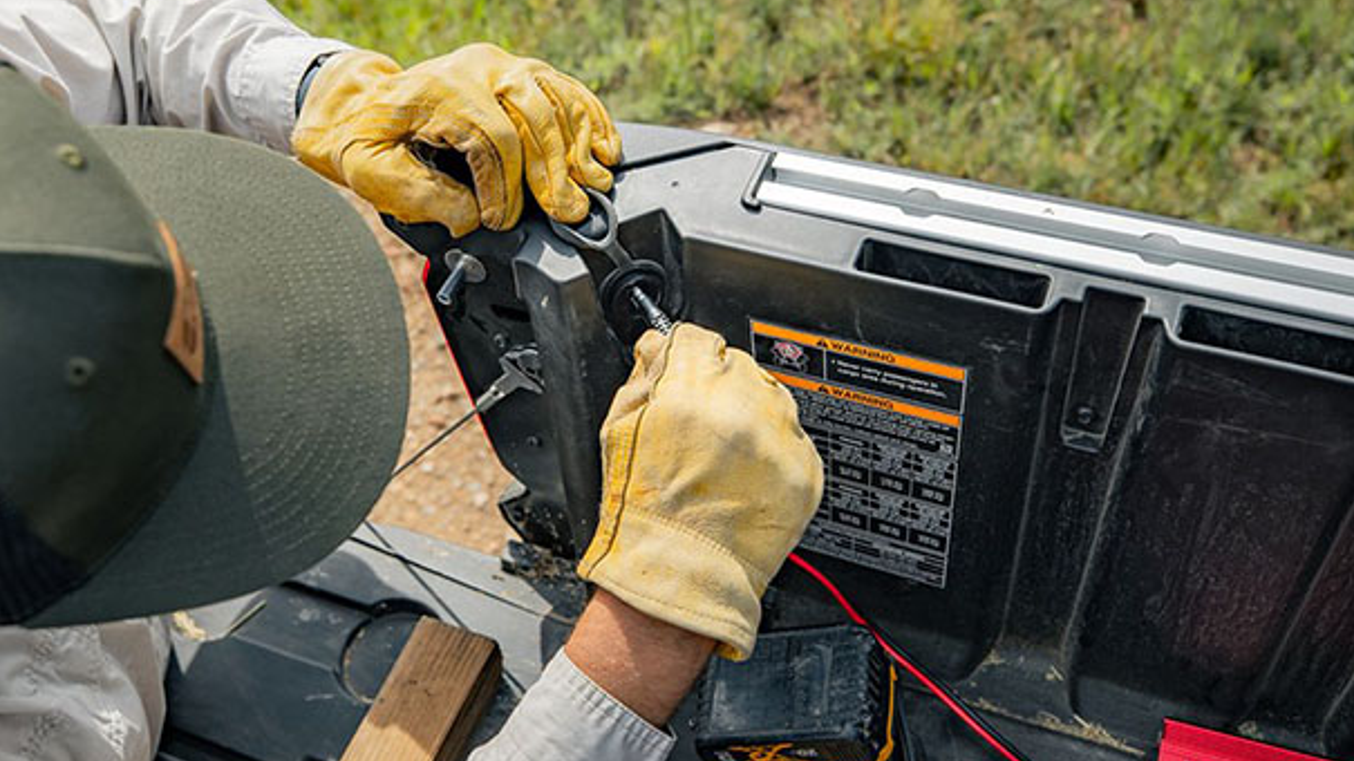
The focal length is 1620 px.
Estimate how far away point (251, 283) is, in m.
0.802
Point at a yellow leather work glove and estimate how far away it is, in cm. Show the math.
Position in the image: (466, 121)
Edges: (298, 121), (621, 151)
Span in pixels = √((621 − 298)² + (151 − 121)²) = 324 px
Real span ≈ 19.6 cm
Distance = focal length × real span ÷ span in pixels = 1620 × 19.6 ÷ 324 = 98.0 cm
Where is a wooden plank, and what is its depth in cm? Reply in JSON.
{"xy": [401, 744], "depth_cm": 107.1}
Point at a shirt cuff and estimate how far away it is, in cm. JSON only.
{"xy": [583, 746], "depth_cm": 89.6}
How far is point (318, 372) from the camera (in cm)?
80.3
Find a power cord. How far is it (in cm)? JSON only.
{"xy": [1001, 748], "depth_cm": 106.2}
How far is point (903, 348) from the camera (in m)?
0.962
